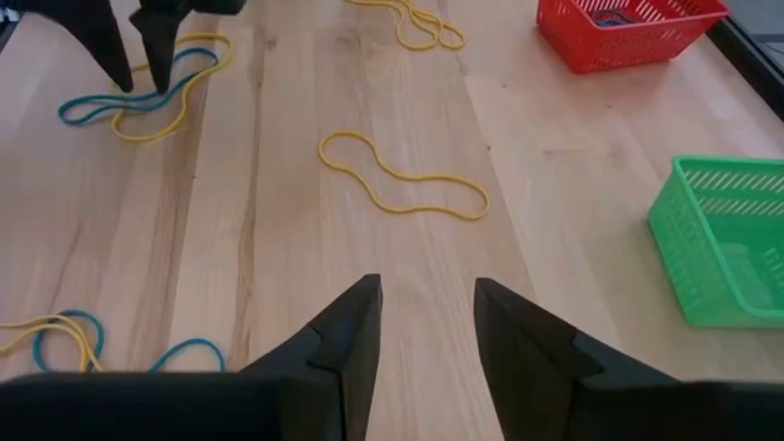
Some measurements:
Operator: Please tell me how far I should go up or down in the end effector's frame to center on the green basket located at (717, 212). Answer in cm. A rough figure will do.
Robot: 4 centimeters down.
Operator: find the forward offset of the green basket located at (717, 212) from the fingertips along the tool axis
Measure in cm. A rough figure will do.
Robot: 19 centimeters.
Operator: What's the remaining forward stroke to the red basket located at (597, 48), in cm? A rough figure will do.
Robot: 30 centimeters.
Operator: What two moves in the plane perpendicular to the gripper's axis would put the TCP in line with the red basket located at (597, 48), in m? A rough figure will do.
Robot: 0.18 meters right and 0.08 meters up.
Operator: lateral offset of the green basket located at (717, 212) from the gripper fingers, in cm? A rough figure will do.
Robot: 24 centimeters right.
